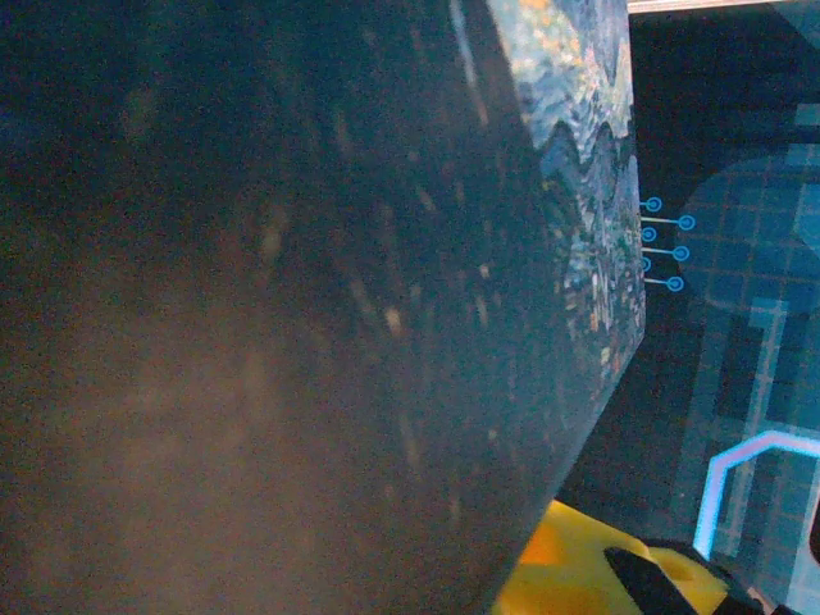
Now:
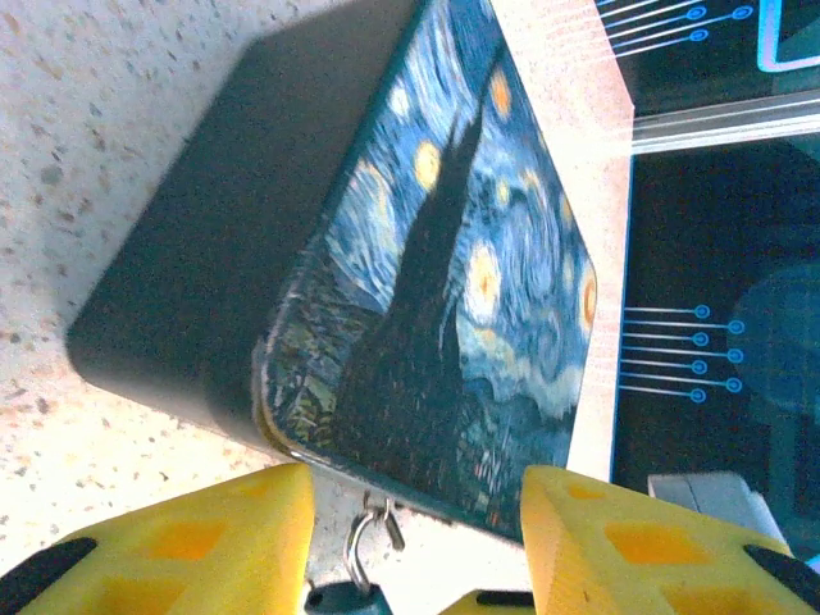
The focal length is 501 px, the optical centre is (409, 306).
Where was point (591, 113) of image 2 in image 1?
out of view
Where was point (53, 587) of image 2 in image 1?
on the gripper
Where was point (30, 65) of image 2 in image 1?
out of view
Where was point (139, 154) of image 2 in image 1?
out of view
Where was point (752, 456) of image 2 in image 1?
[683, 357]
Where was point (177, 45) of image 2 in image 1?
out of view
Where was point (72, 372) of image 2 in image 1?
out of view
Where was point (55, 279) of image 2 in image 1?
out of view
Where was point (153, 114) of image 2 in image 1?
out of view
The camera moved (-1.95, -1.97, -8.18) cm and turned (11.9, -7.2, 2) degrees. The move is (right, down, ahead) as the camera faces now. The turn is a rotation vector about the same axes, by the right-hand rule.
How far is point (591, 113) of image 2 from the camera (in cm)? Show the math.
Match in image 1: out of view, so can't triangulate
Depth by eye ≈ 50.1 cm
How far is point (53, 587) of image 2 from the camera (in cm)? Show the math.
Match in image 1: it moves with the camera, so can't triangulate
Depth by eye ≈ 5.4 cm
